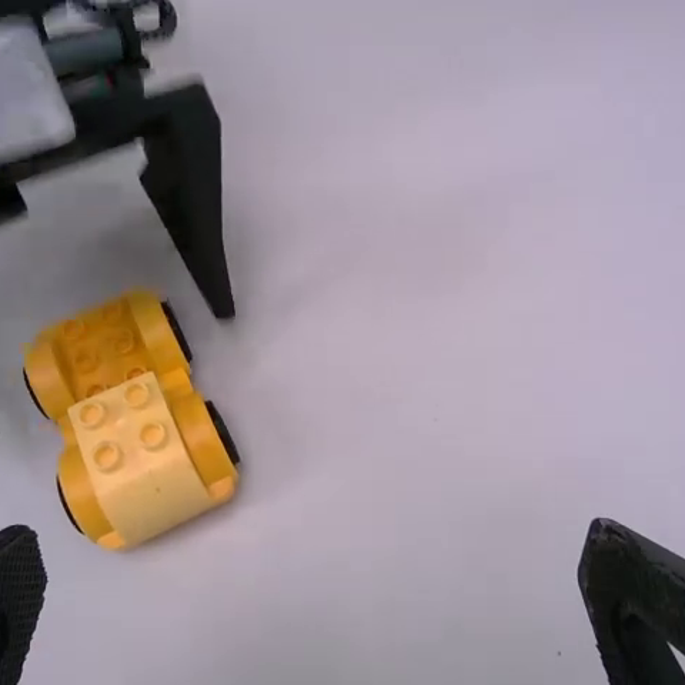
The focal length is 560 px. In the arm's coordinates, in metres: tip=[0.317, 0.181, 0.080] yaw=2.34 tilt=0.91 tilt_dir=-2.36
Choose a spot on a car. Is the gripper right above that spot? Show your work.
Car: pixel (154, 493)
Where the gripper would land: (315, 591)
Gap right in the picture ≈ -0.054 m
Gap up in the picture ≈ 0.030 m
Picture right, in the arm's axes = (cos(yaw), sin(yaw)) = (cos(2.34), sin(2.34)) = (-0.696, 0.718)
Picture up, in the arm's axes = (-sin(yaw), cos(yaw)) = (-0.718, -0.696)
Move = gap right · picture right + gap up · picture up = -0.054 · (-0.696, 0.718) + 0.030 · (-0.718, -0.696) = (0.016, -0.060) m
New position = tip + move = (0.317, 0.181) + (0.016, -0.060) = (0.333, 0.121) m
Length of the move = √(0.016² + (-0.060)²) = 0.062 m
Lined up (within 0.02 m)? 0.062 ≥ 0.02, so no
